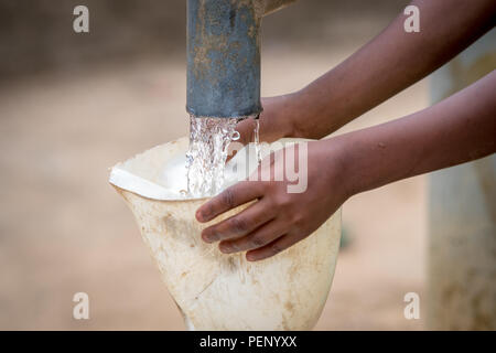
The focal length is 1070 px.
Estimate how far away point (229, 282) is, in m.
1.025
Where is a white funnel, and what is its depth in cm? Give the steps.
Position in the image: (216, 270)
Edge pixels: (110, 178), (315, 319)
Apparent size = sqrt((315 - 110)^2 + (319 - 178)^2) = 249 px
True size: about 24.0 cm
Distance = focal length * true size / apparent size = 1070 * 24.0 / 249 = 103.1 cm
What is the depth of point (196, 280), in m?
1.032
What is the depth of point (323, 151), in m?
0.997
